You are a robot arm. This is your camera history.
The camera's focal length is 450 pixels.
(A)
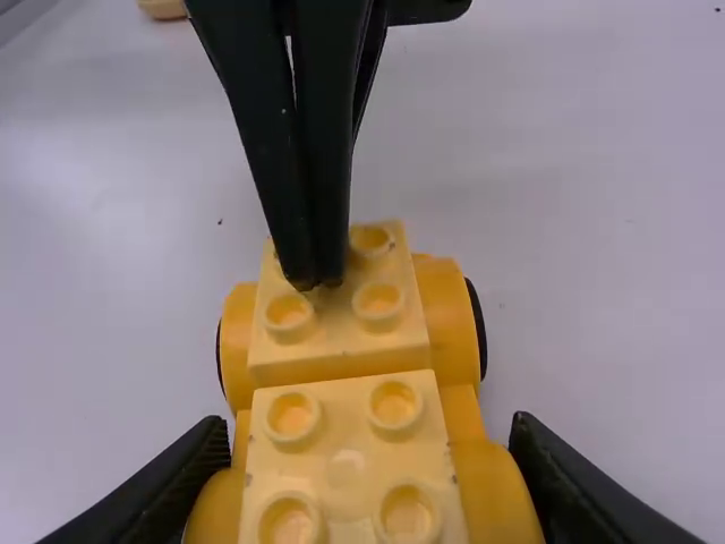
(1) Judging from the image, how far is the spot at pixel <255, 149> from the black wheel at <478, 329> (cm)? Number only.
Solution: 6.5
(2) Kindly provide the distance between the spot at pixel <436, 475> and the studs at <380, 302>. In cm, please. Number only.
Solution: 3.3
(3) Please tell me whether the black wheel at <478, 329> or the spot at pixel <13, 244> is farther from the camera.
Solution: spot at pixel <13, 244>
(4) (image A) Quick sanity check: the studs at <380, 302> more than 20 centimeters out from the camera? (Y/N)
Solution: N
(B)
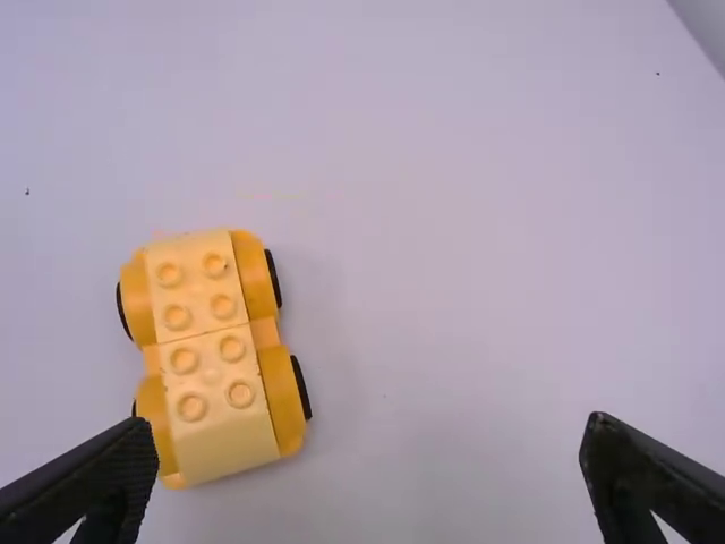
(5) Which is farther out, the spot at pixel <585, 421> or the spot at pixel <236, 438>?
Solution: spot at pixel <585, 421>
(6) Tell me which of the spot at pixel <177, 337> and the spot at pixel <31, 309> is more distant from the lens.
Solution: spot at pixel <31, 309>
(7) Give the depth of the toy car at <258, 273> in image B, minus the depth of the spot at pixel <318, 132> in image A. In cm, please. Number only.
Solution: 10.3
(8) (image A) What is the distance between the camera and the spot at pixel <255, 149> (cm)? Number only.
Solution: 6.9
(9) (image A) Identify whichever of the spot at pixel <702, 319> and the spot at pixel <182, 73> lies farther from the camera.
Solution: spot at pixel <182, 73>
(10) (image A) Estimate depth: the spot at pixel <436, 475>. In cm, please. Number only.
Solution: 6.6
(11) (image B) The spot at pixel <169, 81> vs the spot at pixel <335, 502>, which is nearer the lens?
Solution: spot at pixel <335, 502>
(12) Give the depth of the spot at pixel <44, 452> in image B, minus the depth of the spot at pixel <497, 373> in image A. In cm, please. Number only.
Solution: 5.0
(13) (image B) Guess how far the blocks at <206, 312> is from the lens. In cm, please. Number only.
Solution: 15.8
